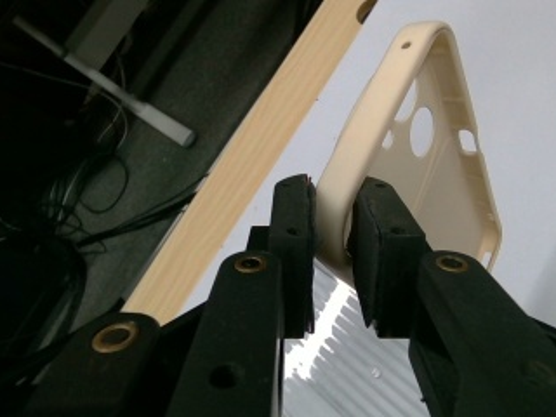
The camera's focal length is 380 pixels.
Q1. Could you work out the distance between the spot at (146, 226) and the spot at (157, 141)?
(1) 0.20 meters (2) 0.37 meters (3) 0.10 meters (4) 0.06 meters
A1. (2) 0.37 meters

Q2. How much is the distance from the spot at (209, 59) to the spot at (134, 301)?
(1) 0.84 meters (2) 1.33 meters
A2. (2) 1.33 meters

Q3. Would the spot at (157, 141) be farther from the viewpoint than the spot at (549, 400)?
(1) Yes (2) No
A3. (1) Yes

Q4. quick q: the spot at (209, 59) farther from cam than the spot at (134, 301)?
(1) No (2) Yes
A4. (2) Yes

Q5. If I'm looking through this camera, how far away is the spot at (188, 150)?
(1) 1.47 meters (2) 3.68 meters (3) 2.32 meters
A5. (1) 1.47 meters

